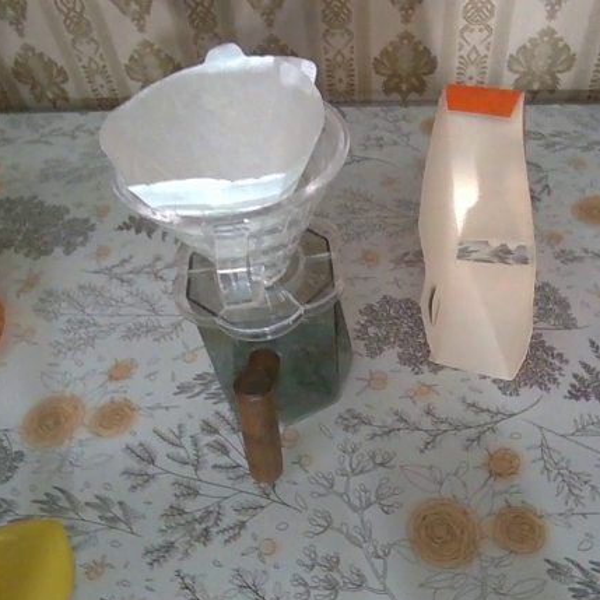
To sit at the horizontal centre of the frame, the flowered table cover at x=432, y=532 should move left.
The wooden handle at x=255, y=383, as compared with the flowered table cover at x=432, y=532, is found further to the left in the image.
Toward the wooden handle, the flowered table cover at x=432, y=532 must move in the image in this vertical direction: up.
